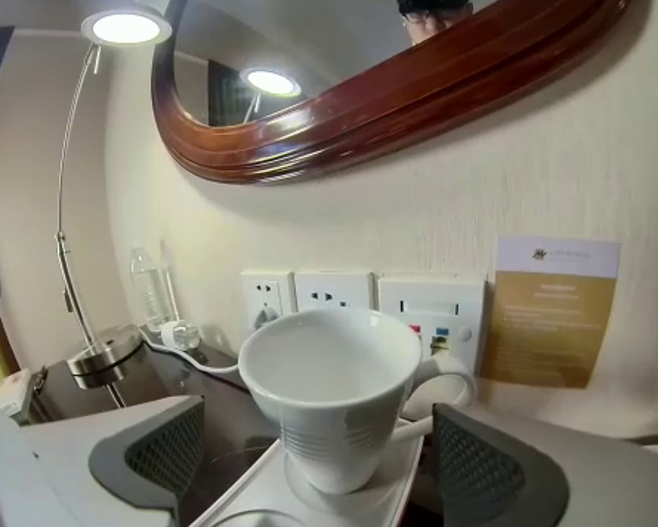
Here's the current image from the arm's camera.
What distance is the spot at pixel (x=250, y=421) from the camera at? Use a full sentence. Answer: From where the picture was taken, the spot at pixel (x=250, y=421) is about 19.8 cm away.
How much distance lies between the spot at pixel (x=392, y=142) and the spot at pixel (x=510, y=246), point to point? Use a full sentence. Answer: As the crow flies, the spot at pixel (x=392, y=142) to the spot at pixel (x=510, y=246) is 11.5 cm.
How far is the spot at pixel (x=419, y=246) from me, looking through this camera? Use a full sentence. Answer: Measured from the camera, the spot at pixel (x=419, y=246) is 17.6 cm away.
